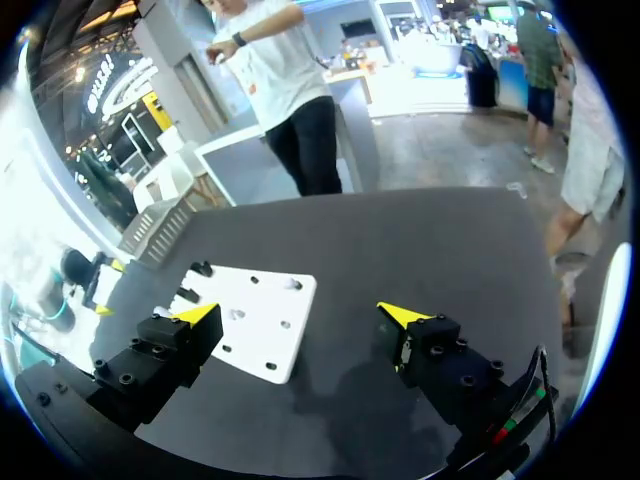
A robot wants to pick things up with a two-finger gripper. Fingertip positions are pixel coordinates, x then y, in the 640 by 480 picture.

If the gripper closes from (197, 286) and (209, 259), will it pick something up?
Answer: Yes

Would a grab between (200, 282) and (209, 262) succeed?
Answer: Yes

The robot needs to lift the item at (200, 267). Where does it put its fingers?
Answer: [[203, 287], [208, 259]]

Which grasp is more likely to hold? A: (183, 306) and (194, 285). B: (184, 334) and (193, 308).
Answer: A

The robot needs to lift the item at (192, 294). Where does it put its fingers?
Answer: [[186, 305], [195, 287]]

